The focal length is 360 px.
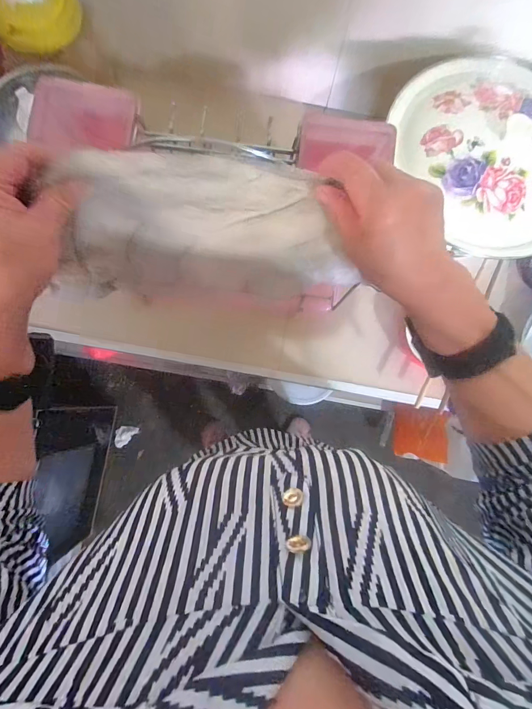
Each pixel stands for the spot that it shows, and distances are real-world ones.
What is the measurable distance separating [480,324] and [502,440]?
9.7 cm

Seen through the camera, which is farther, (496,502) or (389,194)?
(496,502)

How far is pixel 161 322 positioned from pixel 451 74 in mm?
554

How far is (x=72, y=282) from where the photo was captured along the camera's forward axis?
14.34 inches

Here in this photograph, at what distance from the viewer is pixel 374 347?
0.60 metres

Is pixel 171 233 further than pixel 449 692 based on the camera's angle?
Yes

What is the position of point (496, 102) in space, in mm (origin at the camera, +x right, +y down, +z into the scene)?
(299, -326, 471)

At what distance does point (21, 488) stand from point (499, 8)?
0.92m

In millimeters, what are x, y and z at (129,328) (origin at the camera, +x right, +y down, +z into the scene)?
(-229, -43, 608)

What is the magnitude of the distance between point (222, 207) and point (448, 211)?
1.014 feet

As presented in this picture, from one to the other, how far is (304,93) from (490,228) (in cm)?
38.9

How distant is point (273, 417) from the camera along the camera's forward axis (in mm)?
1314

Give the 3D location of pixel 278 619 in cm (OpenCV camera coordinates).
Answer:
(0.5, 11.1, 15.2)

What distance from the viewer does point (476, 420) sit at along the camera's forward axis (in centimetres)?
30.7

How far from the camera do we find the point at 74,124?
13.95 inches

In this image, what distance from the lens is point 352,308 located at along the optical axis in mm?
593

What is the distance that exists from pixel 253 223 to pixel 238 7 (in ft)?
1.32

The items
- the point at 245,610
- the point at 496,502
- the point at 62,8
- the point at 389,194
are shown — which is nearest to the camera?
the point at 245,610

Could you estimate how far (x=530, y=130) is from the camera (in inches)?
17.68

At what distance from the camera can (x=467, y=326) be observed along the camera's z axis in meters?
0.28

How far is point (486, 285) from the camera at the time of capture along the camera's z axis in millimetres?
560

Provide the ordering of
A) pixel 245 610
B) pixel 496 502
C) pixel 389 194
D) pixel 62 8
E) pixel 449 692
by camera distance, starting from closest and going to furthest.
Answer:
pixel 449 692 → pixel 245 610 → pixel 389 194 → pixel 496 502 → pixel 62 8

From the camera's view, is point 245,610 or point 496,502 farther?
point 496,502
